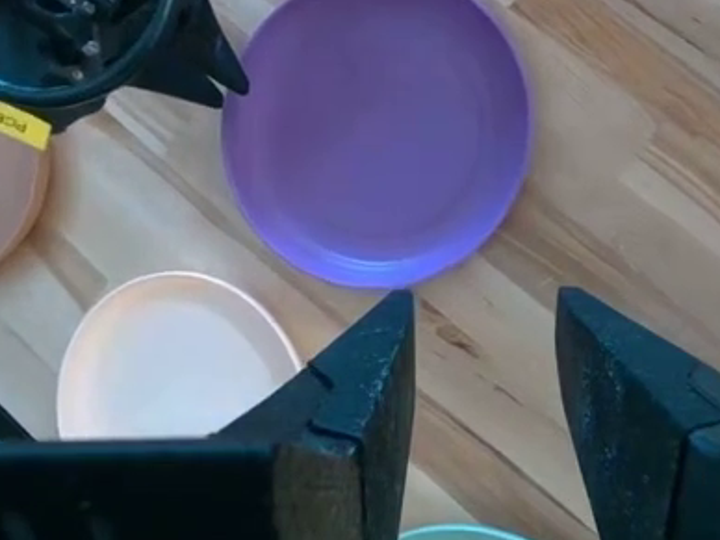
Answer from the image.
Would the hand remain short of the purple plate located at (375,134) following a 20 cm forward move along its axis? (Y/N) Y
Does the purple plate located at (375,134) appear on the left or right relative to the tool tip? left
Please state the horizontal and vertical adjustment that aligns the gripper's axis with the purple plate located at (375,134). 4.7 cm left; 3.4 cm down
